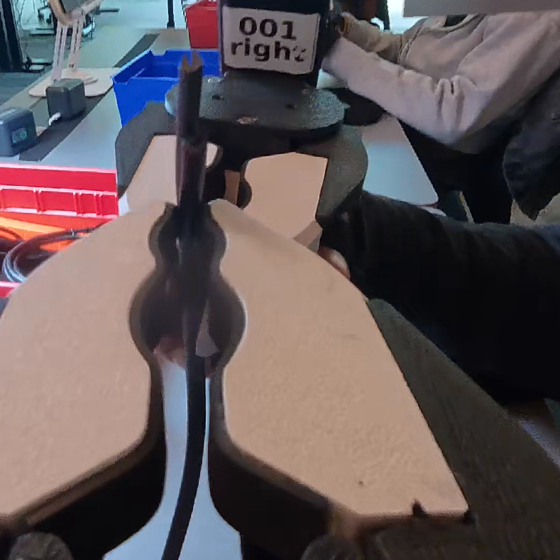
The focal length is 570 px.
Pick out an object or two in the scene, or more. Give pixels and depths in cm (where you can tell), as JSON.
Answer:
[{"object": "seated person", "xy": [504, 81], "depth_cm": 98.3}, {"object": "thin black cable", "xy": [196, 414]}]

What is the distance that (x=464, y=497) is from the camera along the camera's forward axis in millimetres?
72

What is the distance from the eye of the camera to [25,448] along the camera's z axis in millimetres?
67

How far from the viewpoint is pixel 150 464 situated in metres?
0.071

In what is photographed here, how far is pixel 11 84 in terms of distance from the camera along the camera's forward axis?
3.630m

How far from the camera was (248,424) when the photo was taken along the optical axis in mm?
75
